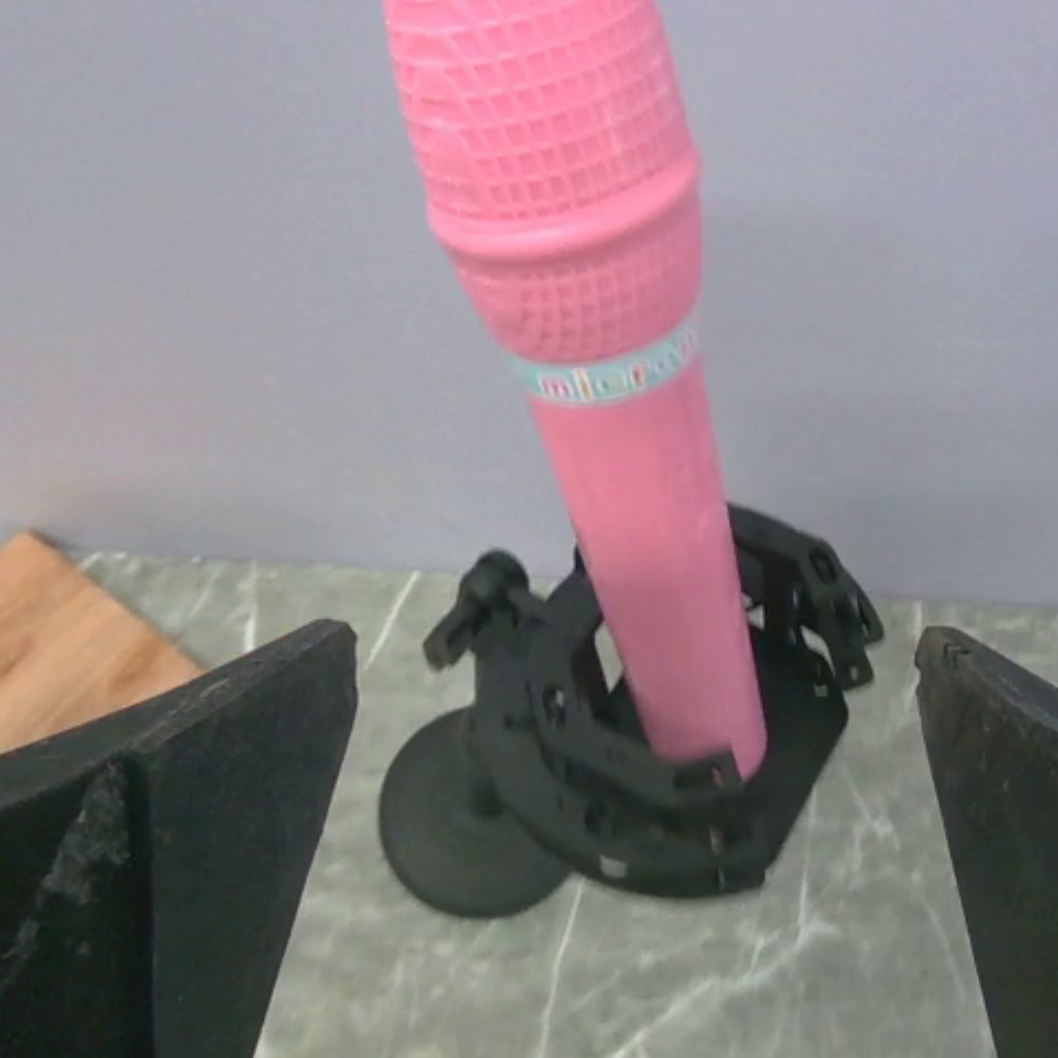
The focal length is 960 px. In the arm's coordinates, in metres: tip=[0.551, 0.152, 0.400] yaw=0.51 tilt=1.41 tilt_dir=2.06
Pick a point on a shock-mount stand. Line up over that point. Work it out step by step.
Shock-mount stand: pixel (530, 794)
Spot straight below the gripper: (600, 778)
Gap right in the image ≈ -0.015 m
Gap up in the image ≈ 0.000 m
Image right, in the arm's axes = (cos(yaw), sin(yaw)) = (cos(0.51), sin(0.51)) = (0.873, 0.488)
Image up, in the arm's axes = (-sin(yaw), cos(yaw)) = (-0.488, 0.873)
Move = gap right * image right + gap up * image up = -0.015 * (0.873, 0.488) + 0.000 * (-0.488, 0.873) = (-0.013, -0.007) m
New position = tip + move = (0.551, 0.152) + (-0.013, -0.007) = (0.538, 0.145) m
Length of the move = sqrt((-0.013)^2 + (-0.007)^2) = 0.015 m
Lined up already (within 0.02 m)? 0.015 < 0.02, so yes
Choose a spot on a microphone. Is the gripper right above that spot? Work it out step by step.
Microphone: pixel (536, 78)
Spot straight below the gripper: (600, 778)
Gap right in the image ≈ -0.019 m
Gap up in the image ≈ 0.054 m
Image right, in the arm's axes = (cos(yaw), sin(yaw)) = (cos(0.51), sin(0.51)) = (0.873, 0.488)
Image up, in the arm's axes = (-sin(yaw), cos(yaw)) = (-0.488, 0.873)
Move = gap right * image right + gap up * image up = -0.019 * (0.873, 0.488) + 0.054 * (-0.488, 0.873) = (-0.043, 0.038) m
New position = tip + move = (0.551, 0.152) + (-0.043, 0.038) = (0.508, 0.190) m
Length of the move = sqrt((-0.043)^2 + 0.038^2) = 0.057 m
Lined up (within 0.02 m)? 0.057 >= 0.02, so no
